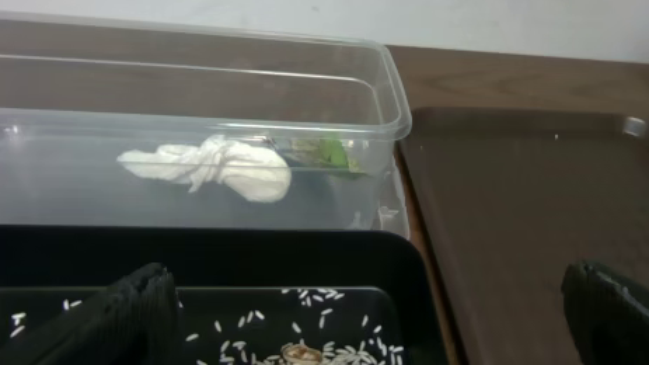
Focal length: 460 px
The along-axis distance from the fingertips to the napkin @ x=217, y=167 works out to 15.1 cm.
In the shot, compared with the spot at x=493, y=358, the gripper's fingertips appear higher.
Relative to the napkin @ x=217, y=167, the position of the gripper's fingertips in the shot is lower.
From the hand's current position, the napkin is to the left.
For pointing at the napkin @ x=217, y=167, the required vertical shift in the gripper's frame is down.
